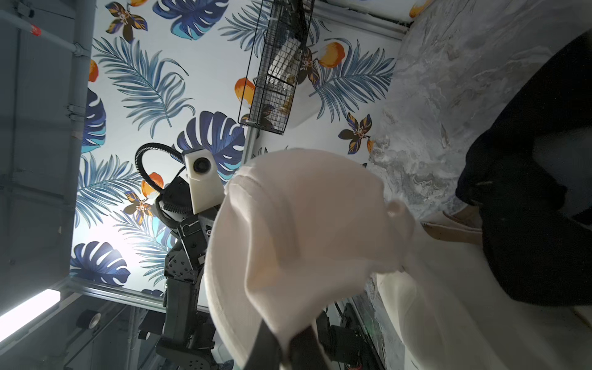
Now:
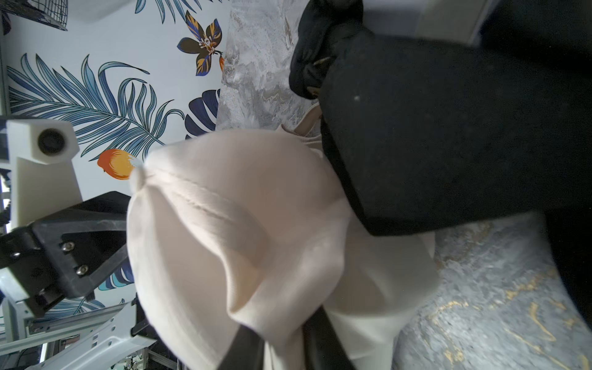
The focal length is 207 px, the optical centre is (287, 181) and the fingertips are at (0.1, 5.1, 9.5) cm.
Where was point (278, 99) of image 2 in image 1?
[432, 185]
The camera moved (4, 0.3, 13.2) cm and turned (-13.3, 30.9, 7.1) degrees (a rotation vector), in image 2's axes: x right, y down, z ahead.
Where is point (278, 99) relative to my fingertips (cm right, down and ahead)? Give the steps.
In image 1: (432, 185)
Lens distortion: small, but non-square pixels can throw off triangulation
Depth by eye ~ 30.1 cm
Right of the camera ~ -1.2 cm
Down from the camera ~ -11.0 cm
Offset = (right, down, depth) - fingertips = (-1.2, -11.0, 30.1) - (0.1, 5.1, 9.5) = (-1.3, -16.1, 20.6) cm
Between the fingers? no
